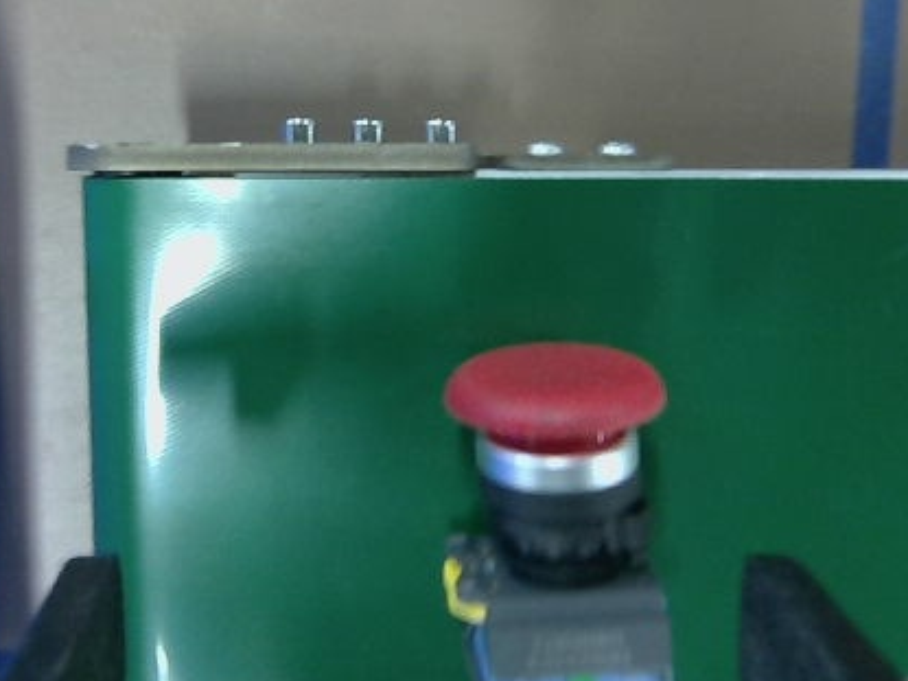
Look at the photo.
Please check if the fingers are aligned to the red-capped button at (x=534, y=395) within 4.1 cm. Yes
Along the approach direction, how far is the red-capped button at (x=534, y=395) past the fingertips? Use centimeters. 4.1 cm
